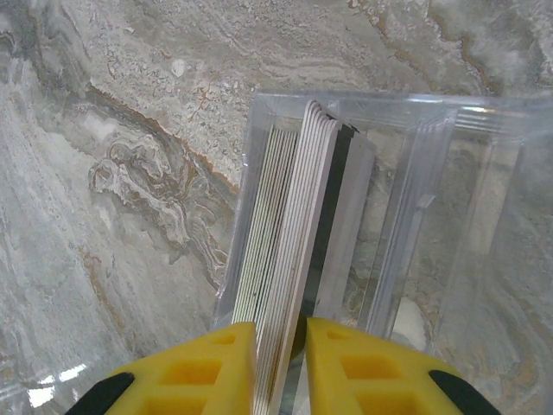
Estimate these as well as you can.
(1) How far off is the surface at <224, 288> from whoever took this picture, in metres? Round it. Digits only.
Solution: 0.19
(2) How far off is the surface at <127, 79> from whoever took this picture, in metres? Round it. Digits only.
Solution: 0.22
(3) How far off is the surface at <45, 38> from whoever took this picture, in metres? Round it. Digits only.
Solution: 0.26
(4) How far off is the surface at <432, 218> from whoever took this picture, in metres? Round it. Digits only.
Solution: 0.13
(5) How far off is the surface at <478, 24> from whoever took this picture, in metres? Round it. Digits only.
Solution: 0.12
(6) How far off is the surface at <462, 111> from whoever took this picture, in metres? Round it. Digits only.
Solution: 0.13
